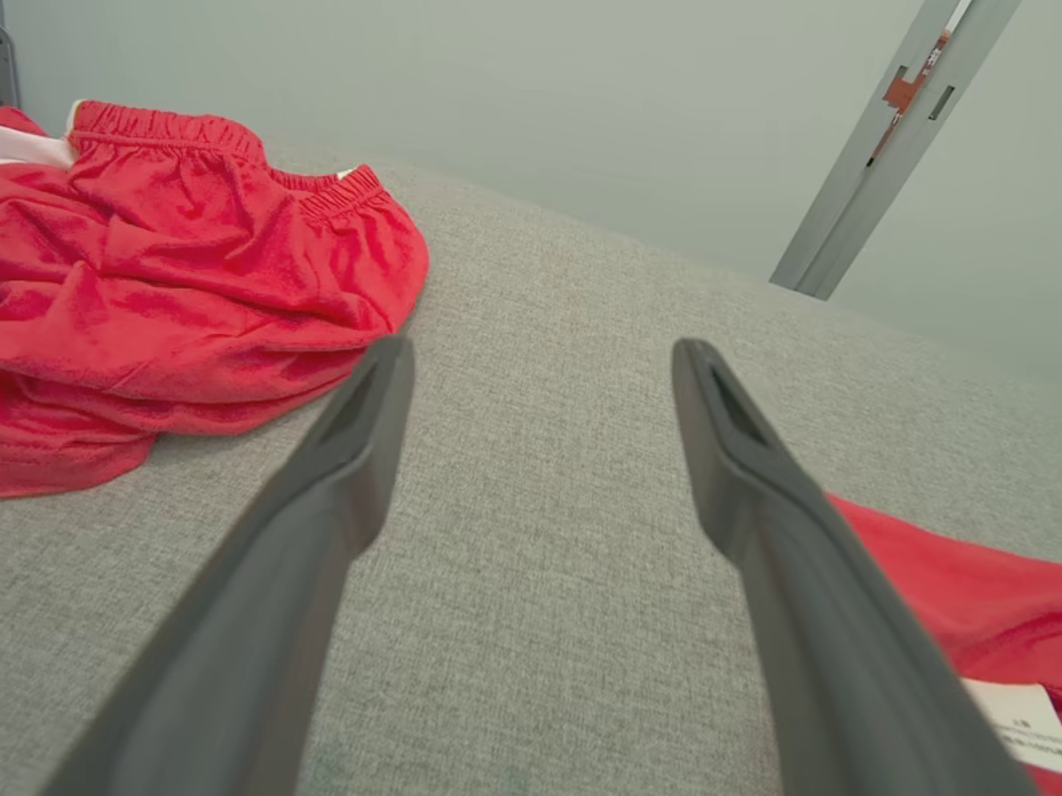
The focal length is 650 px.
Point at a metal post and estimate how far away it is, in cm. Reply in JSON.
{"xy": [923, 92], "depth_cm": 63.2}
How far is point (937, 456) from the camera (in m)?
0.312
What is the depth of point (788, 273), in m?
0.752
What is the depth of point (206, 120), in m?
0.256
